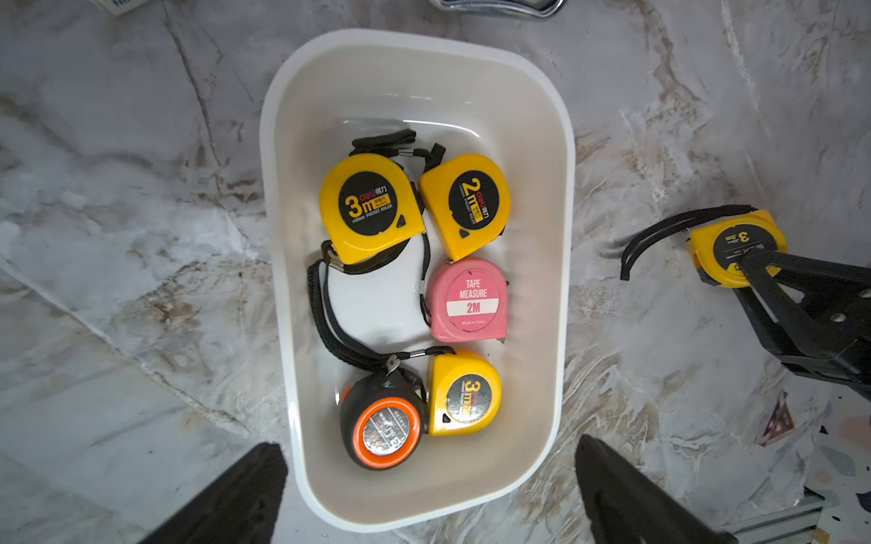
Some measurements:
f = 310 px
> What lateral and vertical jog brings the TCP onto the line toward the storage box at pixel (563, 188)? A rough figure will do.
You'd go 8 cm right and 5 cm up.
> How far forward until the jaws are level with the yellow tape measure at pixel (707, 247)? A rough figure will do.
17 cm.
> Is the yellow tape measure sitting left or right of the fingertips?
right
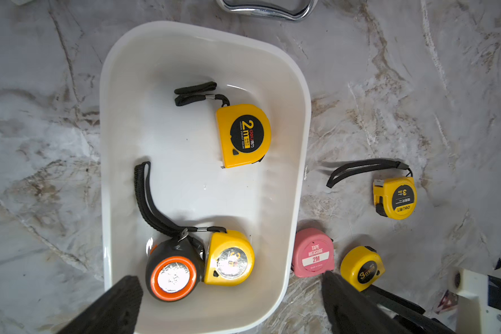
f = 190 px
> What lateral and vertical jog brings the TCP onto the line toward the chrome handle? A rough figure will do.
You'd go 3 cm right and 14 cm up.
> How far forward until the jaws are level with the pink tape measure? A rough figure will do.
12 cm.
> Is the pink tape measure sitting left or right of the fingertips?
right
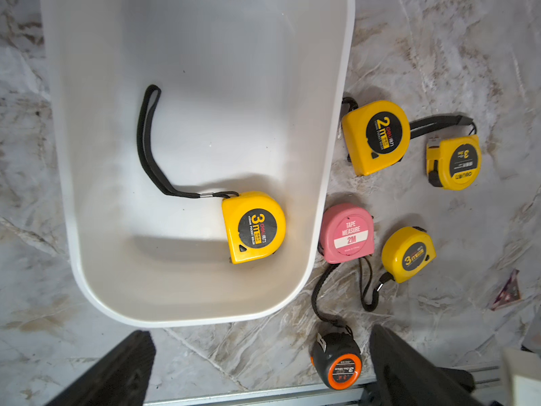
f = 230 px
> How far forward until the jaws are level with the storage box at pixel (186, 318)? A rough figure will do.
6 cm.
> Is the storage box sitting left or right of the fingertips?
left
